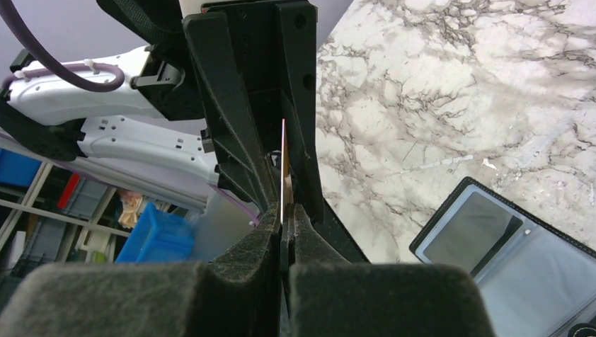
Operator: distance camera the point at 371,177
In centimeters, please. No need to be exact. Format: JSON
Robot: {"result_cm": 44}
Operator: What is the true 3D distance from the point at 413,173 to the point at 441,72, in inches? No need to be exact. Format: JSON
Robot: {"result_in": 6}
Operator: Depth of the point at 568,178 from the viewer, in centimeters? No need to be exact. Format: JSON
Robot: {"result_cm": 26}
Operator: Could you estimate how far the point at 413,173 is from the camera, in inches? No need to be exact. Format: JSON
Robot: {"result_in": 15}
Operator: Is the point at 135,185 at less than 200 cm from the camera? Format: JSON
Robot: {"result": true}
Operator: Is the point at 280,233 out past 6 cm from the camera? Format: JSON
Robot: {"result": true}
